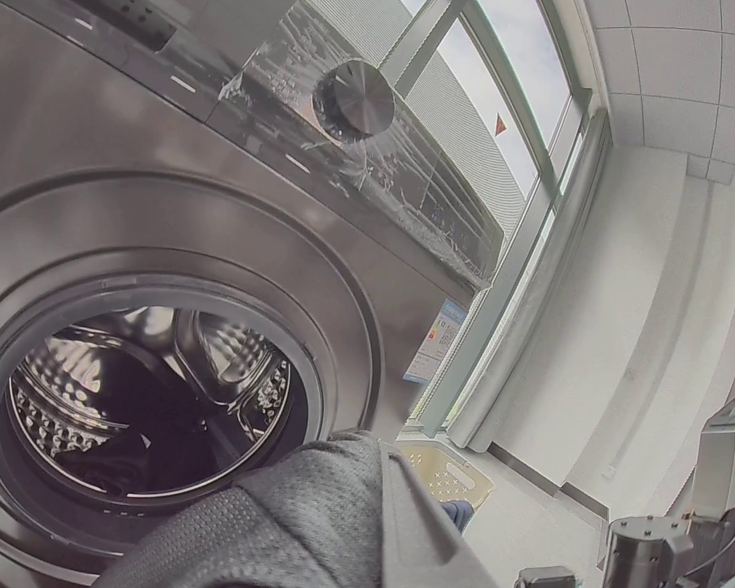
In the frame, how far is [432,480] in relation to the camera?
3.059 ft

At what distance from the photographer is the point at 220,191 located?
19.0 centimetres

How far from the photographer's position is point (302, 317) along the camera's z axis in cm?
27.2

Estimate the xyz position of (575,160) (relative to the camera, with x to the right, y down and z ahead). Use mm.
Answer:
(1643, -1031, 2094)

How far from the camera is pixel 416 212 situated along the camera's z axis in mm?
283

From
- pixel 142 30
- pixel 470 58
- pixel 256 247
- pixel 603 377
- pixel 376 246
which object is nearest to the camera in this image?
pixel 142 30

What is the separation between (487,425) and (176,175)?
7.807 feet

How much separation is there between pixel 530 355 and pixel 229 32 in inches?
96.16

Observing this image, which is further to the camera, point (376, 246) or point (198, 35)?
point (376, 246)

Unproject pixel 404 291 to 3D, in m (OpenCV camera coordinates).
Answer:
(0.038, -0.003, 0.324)

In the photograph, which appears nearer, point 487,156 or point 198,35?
point 198,35

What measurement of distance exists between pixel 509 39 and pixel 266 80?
1934 mm

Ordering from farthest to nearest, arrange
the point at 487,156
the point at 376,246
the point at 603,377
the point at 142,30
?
the point at 603,377
the point at 487,156
the point at 376,246
the point at 142,30

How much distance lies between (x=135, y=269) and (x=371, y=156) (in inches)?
7.49

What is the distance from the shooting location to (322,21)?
0.183m

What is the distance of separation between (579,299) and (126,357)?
2618 millimetres

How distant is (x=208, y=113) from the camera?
162mm

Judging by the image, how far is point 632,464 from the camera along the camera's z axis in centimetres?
180.0

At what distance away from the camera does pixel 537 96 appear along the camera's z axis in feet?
5.620

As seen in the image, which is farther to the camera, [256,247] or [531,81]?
[531,81]

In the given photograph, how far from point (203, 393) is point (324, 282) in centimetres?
43.7

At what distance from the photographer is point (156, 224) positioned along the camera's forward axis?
0.177 metres

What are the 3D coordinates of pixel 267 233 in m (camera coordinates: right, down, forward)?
(-0.073, -0.044, 0.223)
